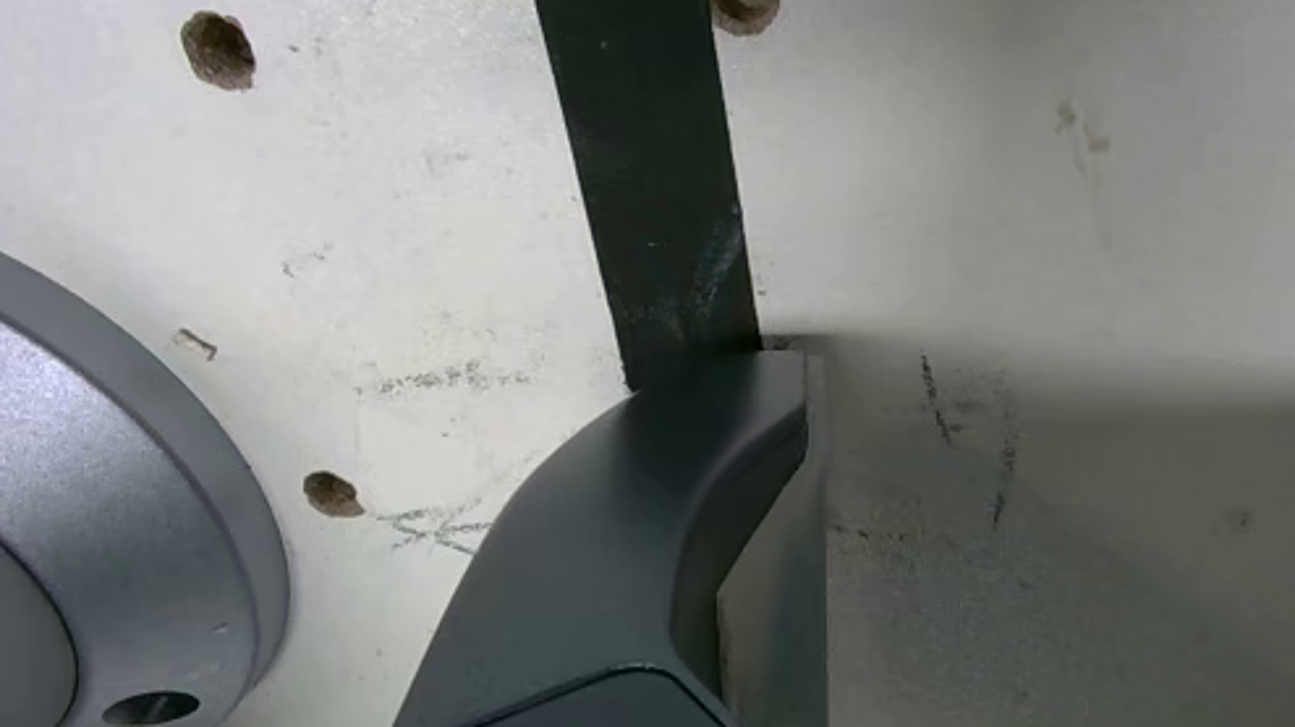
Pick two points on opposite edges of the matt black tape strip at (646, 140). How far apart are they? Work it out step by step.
True size ≈ 1.9 cm
Edges: (572, 152), (727, 129)
Size in pixels = √((727 − 572)² + (152 − 129)²) = 157 px
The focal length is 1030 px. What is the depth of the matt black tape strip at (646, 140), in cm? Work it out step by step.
Distance = focal length × true size / size in pixels = 1030 × 1.9 / 157 = 12.5 cm
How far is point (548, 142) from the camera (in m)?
0.121
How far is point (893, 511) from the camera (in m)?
0.148
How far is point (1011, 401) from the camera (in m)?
0.137
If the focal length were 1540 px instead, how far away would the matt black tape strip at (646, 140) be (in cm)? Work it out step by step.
Distance = focal length × true size / size in pixels = 1540 × 1.9 / 157 = 18.6 cm
